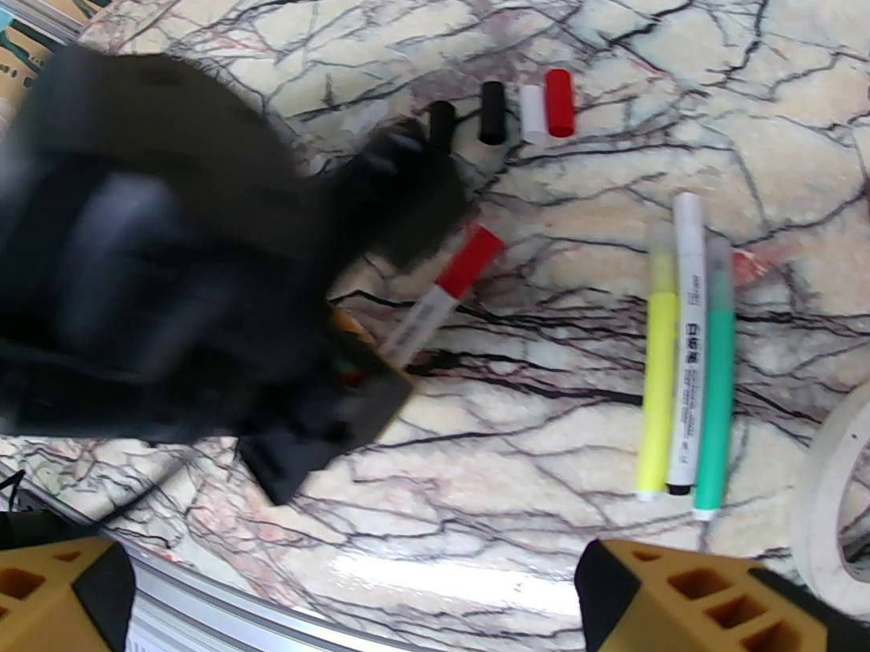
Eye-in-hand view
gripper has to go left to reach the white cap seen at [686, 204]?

No.

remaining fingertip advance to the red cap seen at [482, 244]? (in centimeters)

18.5cm.

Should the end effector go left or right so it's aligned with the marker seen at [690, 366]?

Right.

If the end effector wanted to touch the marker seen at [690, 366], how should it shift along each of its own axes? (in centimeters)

Right 14.7cm; down 4.5cm; forward 10.6cm.

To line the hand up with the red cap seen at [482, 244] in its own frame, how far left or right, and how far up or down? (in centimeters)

Right 5.9cm; down 2.2cm.

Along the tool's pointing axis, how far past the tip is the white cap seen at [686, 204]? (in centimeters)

15.5cm.

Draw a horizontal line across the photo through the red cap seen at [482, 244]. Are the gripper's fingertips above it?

No.

